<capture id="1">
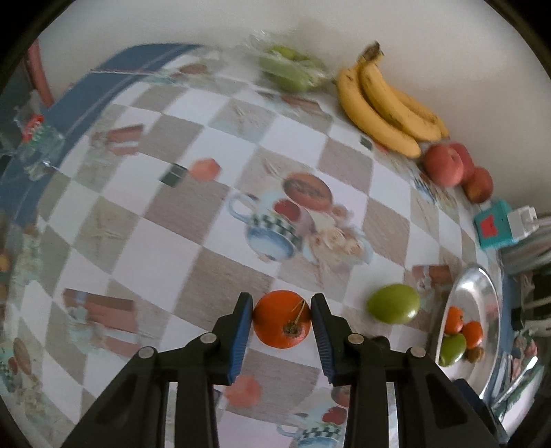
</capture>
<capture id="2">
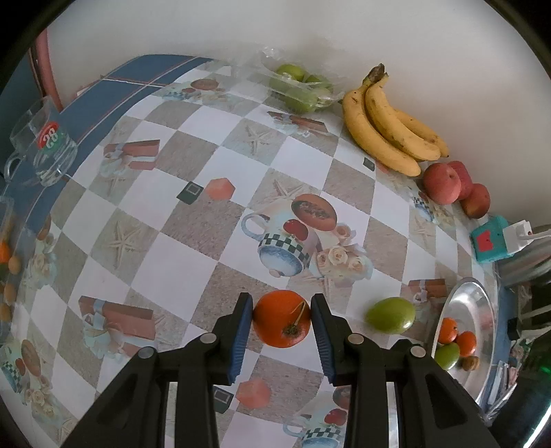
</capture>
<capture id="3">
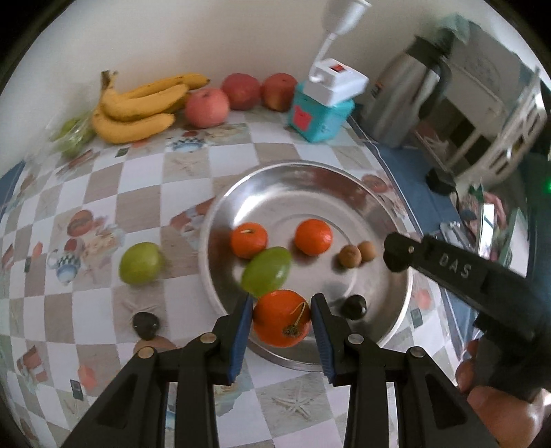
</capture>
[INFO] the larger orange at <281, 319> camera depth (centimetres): 10.7
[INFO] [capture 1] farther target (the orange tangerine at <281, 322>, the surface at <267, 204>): surface at <267, 204>
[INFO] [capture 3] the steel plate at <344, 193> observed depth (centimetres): 26.1
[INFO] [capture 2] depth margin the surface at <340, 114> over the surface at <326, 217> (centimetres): 8.6
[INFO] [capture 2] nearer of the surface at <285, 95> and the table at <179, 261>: table at <179, 261>
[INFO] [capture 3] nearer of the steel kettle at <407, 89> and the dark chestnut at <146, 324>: dark chestnut
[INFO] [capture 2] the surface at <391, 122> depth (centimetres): 23.4
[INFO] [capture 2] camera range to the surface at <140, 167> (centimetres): 19.4
